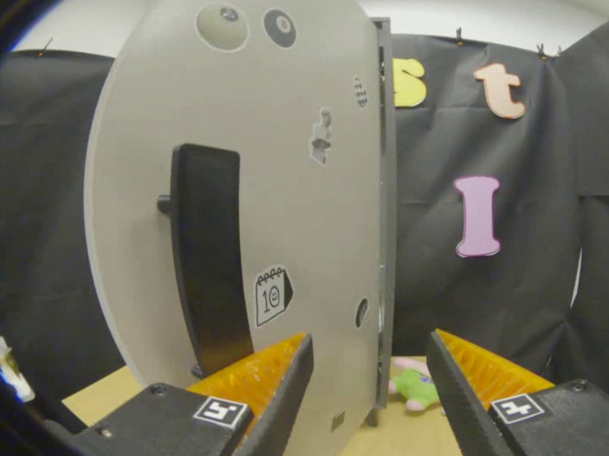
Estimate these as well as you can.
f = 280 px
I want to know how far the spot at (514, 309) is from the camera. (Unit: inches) 29.6
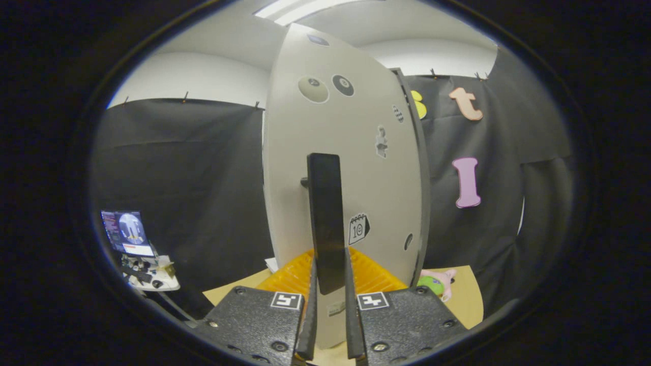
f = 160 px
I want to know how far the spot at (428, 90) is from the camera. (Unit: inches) 27.9
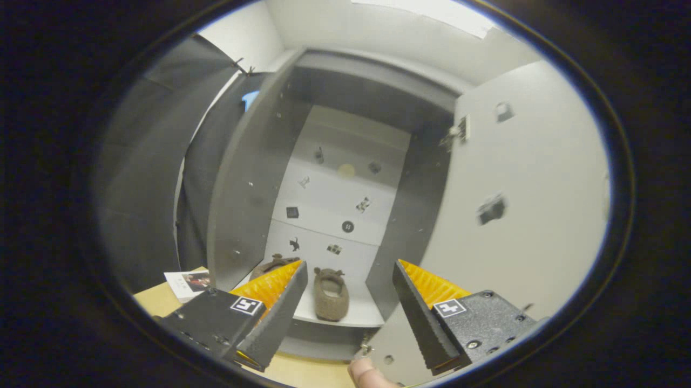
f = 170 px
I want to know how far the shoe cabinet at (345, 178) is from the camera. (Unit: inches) 19.4
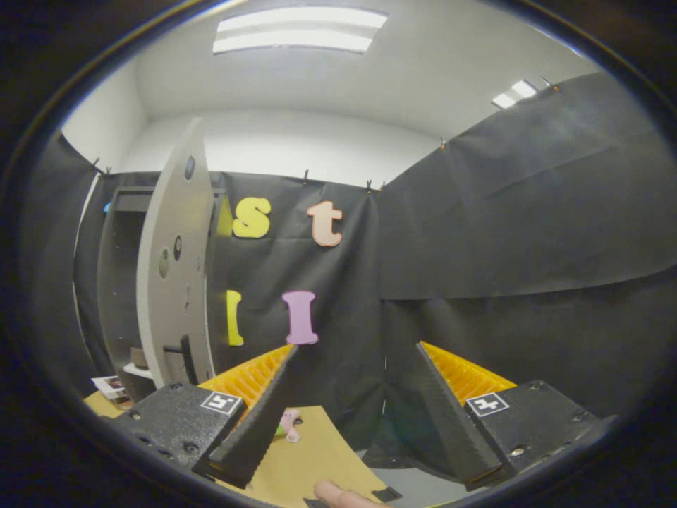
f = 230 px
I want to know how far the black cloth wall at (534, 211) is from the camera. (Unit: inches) 16.5
